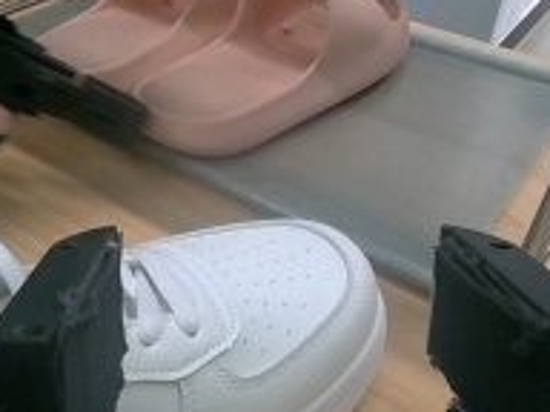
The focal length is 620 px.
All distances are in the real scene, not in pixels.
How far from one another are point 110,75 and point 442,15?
1.578 metres

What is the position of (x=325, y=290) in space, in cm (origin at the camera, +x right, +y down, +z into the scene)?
(1.8, 3.1, 22.9)

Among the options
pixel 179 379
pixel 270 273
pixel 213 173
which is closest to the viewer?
pixel 179 379

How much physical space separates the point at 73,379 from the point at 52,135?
0.354m

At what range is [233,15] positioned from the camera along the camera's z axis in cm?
45.4

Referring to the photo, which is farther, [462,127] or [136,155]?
[462,127]

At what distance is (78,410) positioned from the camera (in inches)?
2.86

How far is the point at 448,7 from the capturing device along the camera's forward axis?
178.8cm

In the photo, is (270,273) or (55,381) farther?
(270,273)

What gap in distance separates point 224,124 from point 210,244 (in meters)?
0.143

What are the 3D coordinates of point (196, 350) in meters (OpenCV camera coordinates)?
(-0.024, 0.045, 0.189)

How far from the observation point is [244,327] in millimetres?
205

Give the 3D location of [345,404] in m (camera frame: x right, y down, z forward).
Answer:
(0.026, 0.076, 0.236)

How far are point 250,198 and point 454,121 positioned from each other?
16.2cm

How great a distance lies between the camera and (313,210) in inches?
13.64

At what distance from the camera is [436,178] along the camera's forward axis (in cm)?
37.7

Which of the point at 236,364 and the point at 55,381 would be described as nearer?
the point at 55,381

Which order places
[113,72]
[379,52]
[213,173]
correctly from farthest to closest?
[379,52] > [113,72] > [213,173]

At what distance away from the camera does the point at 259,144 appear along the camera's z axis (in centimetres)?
38.7

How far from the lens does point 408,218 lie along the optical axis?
348 millimetres

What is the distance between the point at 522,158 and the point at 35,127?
1.022 ft

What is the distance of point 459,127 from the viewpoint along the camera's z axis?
0.423m

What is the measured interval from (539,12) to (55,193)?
7.028ft
